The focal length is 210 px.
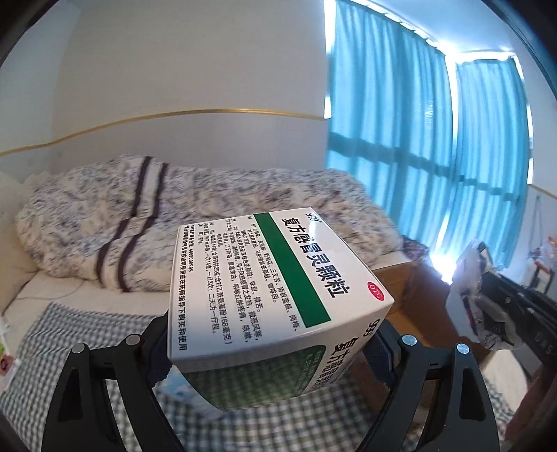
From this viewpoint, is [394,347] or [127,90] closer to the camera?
[394,347]

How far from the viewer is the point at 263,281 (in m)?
0.082

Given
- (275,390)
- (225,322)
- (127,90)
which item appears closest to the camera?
(225,322)

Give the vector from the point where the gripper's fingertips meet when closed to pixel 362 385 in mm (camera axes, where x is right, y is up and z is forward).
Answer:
(153, -209, 142)

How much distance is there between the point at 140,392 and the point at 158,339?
0.030m

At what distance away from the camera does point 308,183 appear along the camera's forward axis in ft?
2.803

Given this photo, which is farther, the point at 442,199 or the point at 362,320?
the point at 442,199

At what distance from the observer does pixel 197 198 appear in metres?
0.864

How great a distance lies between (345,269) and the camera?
0.279 ft

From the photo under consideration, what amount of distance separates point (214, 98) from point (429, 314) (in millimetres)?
1388

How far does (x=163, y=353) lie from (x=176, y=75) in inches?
56.72

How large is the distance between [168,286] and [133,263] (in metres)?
0.136

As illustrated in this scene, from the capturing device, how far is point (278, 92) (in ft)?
3.573

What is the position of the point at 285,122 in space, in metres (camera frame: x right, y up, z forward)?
(0.091, 0.707, 1.174)

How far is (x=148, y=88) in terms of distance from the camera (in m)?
0.918

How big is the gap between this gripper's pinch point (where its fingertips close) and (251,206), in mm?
731

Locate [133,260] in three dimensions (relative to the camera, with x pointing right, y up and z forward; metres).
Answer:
(-0.403, -0.063, 0.537)

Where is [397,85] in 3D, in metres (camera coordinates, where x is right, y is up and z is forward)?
(1.044, 1.263, 1.198)

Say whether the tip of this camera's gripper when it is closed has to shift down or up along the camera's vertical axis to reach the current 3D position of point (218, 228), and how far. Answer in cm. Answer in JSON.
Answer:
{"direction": "up", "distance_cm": 4.0}

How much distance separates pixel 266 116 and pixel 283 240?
1.273 metres

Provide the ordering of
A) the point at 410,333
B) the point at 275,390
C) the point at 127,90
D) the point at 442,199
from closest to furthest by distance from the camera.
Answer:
the point at 275,390
the point at 410,333
the point at 127,90
the point at 442,199

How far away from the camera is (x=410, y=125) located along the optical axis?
1354 mm

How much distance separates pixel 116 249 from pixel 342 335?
2.313 feet

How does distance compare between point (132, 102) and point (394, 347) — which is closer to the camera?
point (394, 347)

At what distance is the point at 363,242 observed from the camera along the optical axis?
0.624 metres

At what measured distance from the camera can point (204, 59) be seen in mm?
915

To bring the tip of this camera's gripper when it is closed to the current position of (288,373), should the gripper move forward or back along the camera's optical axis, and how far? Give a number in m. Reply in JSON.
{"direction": "back", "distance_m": 0.053}
